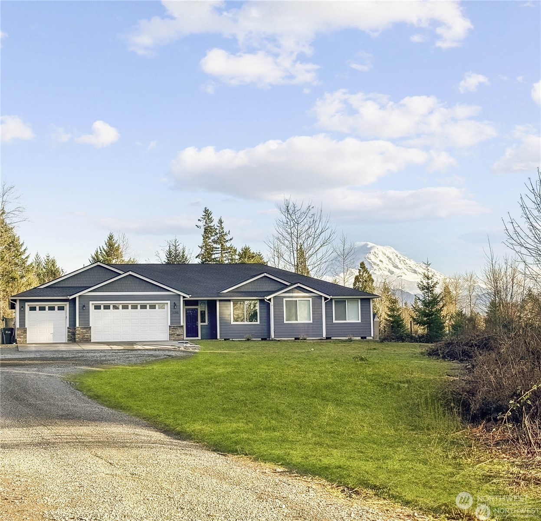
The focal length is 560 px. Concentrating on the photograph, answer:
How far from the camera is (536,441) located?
8883mm

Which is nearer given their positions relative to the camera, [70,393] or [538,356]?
[538,356]

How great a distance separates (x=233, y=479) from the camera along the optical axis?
274 inches

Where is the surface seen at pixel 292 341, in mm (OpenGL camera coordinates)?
(1174, -4357, -30422)

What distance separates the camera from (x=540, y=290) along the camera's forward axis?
14664 mm

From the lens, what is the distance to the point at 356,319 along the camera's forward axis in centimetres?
3219

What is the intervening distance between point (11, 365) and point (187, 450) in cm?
1201

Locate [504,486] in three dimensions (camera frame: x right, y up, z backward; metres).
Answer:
(3.02, -2.91, -7.25)

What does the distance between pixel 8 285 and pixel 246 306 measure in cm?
2981

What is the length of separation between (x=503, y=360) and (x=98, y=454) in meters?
7.89

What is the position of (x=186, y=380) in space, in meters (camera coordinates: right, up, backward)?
(-2.20, -3.14, -14.76)

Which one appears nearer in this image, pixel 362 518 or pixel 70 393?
pixel 362 518

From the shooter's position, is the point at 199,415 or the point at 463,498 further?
the point at 199,415

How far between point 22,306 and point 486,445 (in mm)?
24187

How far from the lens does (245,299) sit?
31109 mm

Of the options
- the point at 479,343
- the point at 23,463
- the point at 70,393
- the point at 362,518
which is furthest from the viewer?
the point at 479,343

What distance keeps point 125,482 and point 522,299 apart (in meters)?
12.7

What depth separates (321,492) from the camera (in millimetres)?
6621

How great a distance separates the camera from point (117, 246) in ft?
187

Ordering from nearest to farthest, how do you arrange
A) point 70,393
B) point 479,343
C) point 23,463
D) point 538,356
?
point 23,463
point 538,356
point 70,393
point 479,343

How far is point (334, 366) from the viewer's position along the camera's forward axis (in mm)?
17062

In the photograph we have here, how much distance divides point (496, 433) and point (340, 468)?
139 inches

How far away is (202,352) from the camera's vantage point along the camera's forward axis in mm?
22781
